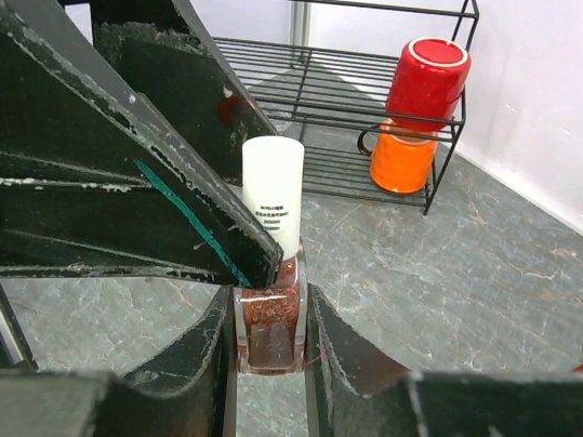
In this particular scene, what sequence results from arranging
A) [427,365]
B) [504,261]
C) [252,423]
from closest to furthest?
1. [252,423]
2. [427,365]
3. [504,261]

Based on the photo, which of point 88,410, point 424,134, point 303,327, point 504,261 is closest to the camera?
point 88,410

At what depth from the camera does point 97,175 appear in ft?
0.304

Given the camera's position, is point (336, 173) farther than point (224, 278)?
Yes

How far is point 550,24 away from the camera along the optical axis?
0.576m

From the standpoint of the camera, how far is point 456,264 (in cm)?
58.7

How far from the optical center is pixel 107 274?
10.3 centimetres

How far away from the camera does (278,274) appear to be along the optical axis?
111mm

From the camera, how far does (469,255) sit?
1.963ft

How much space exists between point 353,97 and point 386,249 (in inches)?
14.43

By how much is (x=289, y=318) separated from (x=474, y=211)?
0.612m

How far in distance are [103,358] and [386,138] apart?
0.467m

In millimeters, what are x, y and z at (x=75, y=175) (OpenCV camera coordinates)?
(-48, -9, 92)

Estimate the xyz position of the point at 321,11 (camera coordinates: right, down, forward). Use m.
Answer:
(0.061, -0.419, 0.872)

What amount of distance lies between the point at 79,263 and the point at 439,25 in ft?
2.406

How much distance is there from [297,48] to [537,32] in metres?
0.432

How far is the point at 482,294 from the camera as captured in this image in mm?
558

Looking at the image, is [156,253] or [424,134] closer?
[156,253]

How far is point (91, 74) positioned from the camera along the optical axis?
0.267 ft

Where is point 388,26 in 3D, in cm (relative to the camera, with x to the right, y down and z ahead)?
(17.3, -34.2, 76.9)

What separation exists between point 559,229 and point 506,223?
7.8cm

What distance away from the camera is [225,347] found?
107 millimetres

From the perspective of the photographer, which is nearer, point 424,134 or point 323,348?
point 323,348
